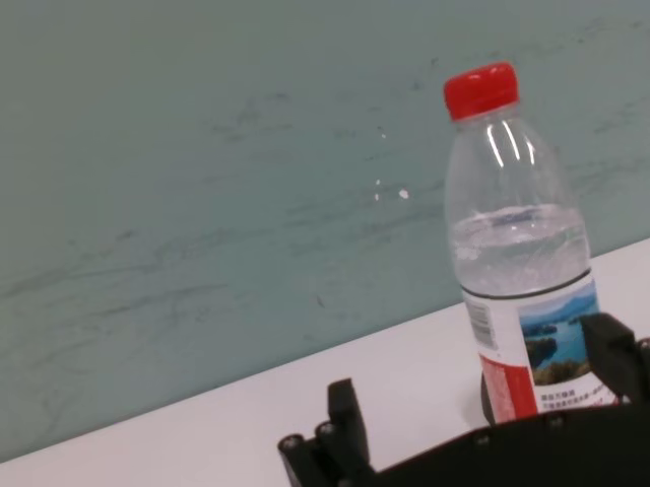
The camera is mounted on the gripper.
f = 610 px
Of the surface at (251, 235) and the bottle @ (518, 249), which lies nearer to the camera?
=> The bottle @ (518, 249).
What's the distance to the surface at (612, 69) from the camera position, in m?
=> About 0.596 m.
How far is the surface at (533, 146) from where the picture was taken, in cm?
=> About 28.4 cm.
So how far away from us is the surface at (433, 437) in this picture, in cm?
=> About 41.0 cm.
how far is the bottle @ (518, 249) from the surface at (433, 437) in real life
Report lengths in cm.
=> About 18.5 cm.
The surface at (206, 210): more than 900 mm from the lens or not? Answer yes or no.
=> No.
